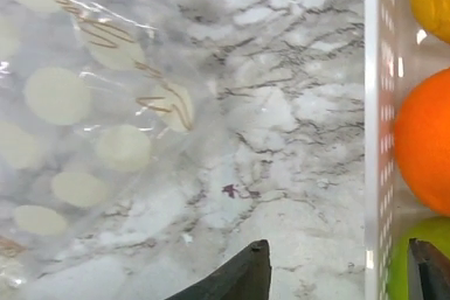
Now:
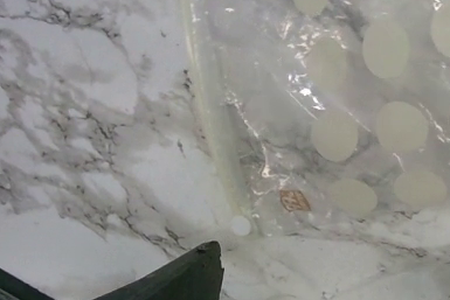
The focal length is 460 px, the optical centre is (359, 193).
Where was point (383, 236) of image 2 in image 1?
[114, 242]
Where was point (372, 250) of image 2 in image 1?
[111, 259]
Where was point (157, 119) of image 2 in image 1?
out of view
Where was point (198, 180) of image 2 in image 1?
out of view
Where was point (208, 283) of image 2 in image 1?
on the gripper
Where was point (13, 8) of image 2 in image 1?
out of view
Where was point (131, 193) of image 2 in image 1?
out of view
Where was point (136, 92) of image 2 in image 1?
out of view
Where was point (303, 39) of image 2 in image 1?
out of view
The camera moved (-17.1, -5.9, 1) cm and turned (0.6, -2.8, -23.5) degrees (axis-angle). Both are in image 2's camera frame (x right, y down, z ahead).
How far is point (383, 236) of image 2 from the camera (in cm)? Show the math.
In image 1: (114, 242)
Lens distortion: small
With the camera's turn undone = (114, 242) rotated by (-0.6, 2.8, 23.5) degrees = (141, 151)
Disparity in x = 141 − 383 = -242 px
Pixels from centre = 141 − 359 = -218 px
Depth = (focal length × move right − pixels from centre × move ahead) / disparity = (460 × (-17.1) − (-218) × 1) / (-242) = (-7866 − (-218)) / (-242) = -7648 / (-242) = 31.6 cm
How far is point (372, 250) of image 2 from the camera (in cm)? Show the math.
In image 1: (111, 259)
Lens distortion: small
With the camera's turn undone = (111, 259) rotated by (-0.6, 2.8, 23.5) degrees = (132, 165)
Disparity in x = 132 − 372 = -240 px
Pixels from centre = 132 − 359 = -227 px
Depth = (focal length × move right − pixels from centre × move ahead) / disparity = (460 × (-17.1) − (-227) × 1) / (-240) = (-7866 − (-227)) / (-240) = -7639 / (-240) = 31.8 cm
